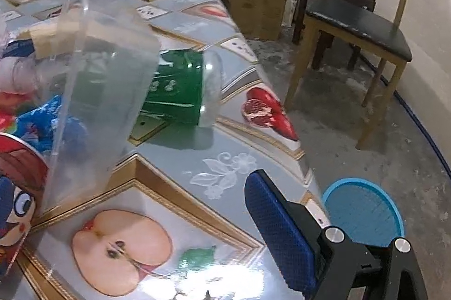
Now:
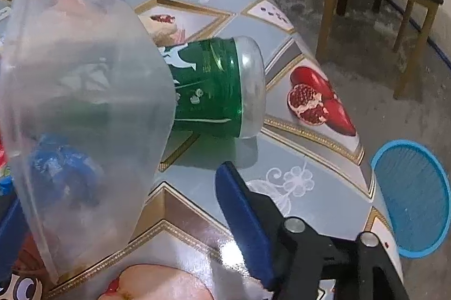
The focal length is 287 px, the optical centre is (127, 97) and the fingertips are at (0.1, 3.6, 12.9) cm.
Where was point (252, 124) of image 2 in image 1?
[209, 115]
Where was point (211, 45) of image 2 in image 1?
[185, 53]
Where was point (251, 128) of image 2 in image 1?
[208, 118]
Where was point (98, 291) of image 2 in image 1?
[75, 228]
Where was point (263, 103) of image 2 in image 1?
[218, 104]
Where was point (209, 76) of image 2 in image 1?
[181, 72]
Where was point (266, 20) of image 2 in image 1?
[235, 52]
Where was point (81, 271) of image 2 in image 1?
[62, 212]
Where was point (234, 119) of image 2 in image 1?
[195, 107]
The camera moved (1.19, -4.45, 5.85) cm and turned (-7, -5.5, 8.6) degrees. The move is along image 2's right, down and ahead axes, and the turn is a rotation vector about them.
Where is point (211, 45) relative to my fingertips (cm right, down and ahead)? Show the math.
Match in image 1: (185, 53)
Lens distortion: small
Corrected for the turn = (185, 53) rotated by (7, 5.5, -8.6) degrees = (206, 4)
Disparity in y = 4 - 45 = -41 px
Pixels from centre = 4 - 97 = -93 px
Depth = (focal length * move down - pixels from centre * move ahead) / disparity = (287 * (-4.45) - (-93) * 5.85) / (-41) = (-1277.15 - (-544.05)) / (-41) = -733.1 / (-41) = 17.9 cm
Right of the camera ~ 5.5 cm
Down from the camera ~ -3.4 cm
From the fingertips = (right, down, depth) - fingertips = (5.5, -3.4, 17.9) - (0.1, 3.6, 12.9) = (5.4, -7.0, 5.0) cm
Between the fingers? no
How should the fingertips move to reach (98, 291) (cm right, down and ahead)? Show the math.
Match in image 1: (75, 228)
Lens distortion: too large to triangulate
Depth by eye ~ 14.7 cm
Right of the camera ~ -1.8 cm
Down from the camera ~ 12.0 cm
From the fingertips = (right, down, depth) - fingertips = (-1.8, 12.0, 14.7) - (0.1, 3.6, 12.9) = (-1.9, 8.4, 1.8) cm
Between the fingers? no
